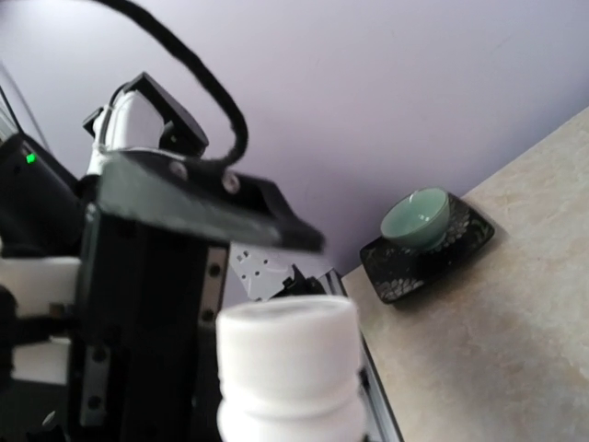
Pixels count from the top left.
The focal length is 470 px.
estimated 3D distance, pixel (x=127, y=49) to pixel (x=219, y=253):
64 cm.
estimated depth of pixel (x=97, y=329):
16 cm.
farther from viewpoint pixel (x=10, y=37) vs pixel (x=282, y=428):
Pixel (x=10, y=37).
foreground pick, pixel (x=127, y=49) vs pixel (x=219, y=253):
Pixel (x=219, y=253).
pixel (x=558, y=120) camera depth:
81 cm.
